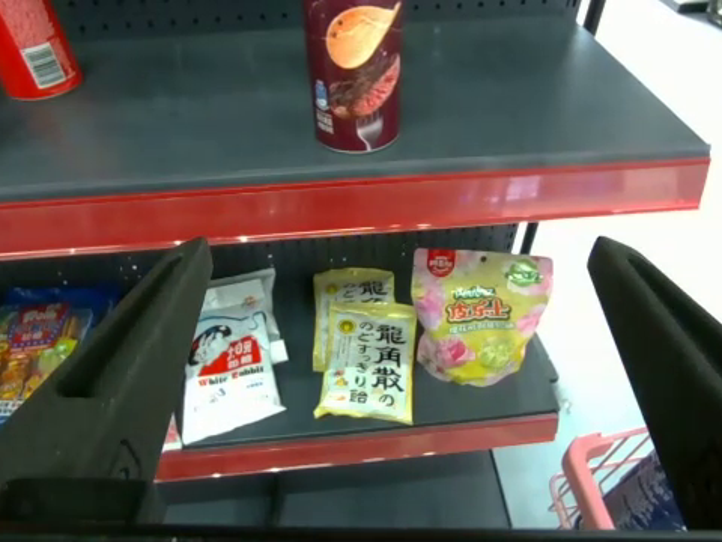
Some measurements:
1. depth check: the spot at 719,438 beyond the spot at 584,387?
nope
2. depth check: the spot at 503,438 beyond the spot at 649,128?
yep
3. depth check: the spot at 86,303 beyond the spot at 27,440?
yep
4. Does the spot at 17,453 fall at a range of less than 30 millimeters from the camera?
nope
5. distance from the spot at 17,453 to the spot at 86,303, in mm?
around 825 millimeters
